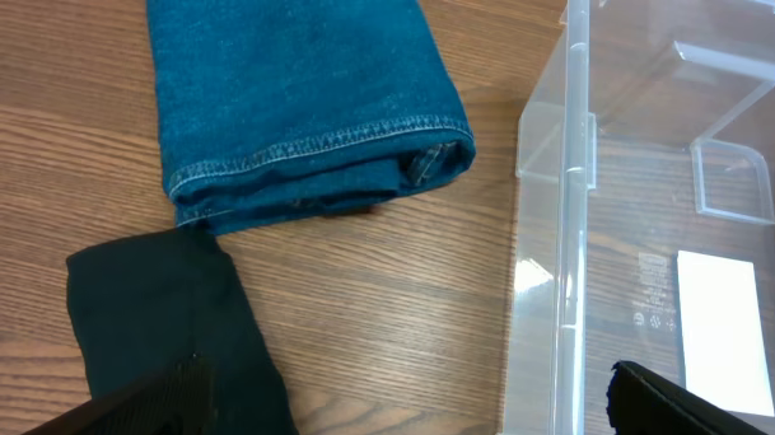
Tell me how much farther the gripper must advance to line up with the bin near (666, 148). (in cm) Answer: 31.0 cm
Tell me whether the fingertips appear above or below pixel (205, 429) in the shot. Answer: Above
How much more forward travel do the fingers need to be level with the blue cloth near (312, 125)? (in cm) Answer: 20.0 cm
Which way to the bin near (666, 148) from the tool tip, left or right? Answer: Right
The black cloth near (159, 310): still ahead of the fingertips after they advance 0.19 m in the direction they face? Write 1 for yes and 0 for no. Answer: 0
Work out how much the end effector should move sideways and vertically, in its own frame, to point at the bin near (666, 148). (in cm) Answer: 24.2 cm right; 2.8 cm down
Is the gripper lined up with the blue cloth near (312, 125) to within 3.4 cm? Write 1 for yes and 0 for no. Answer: 0
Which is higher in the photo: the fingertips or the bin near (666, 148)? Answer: The bin near (666, 148)
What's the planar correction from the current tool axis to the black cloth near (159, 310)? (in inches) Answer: 6.1 in left; 3.4 in down
